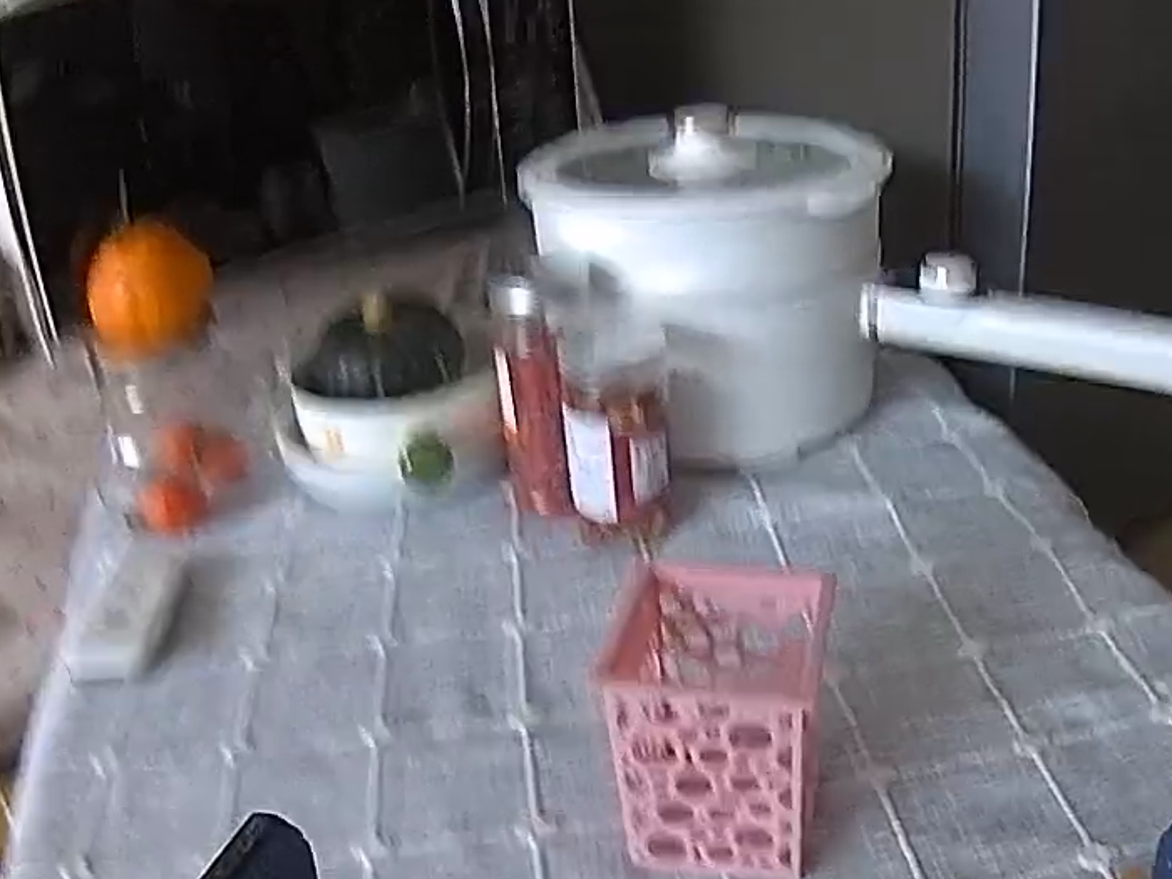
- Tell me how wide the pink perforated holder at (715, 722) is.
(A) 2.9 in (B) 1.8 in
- (A)
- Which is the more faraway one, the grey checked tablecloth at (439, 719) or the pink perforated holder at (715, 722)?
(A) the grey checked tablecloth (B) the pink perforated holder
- (A)
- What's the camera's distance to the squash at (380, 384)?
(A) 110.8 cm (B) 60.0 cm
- (B)
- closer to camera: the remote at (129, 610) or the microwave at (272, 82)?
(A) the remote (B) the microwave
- (A)
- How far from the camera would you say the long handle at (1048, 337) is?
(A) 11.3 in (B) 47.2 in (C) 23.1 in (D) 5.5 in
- (C)
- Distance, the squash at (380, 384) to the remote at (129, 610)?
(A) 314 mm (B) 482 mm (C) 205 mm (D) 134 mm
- (C)
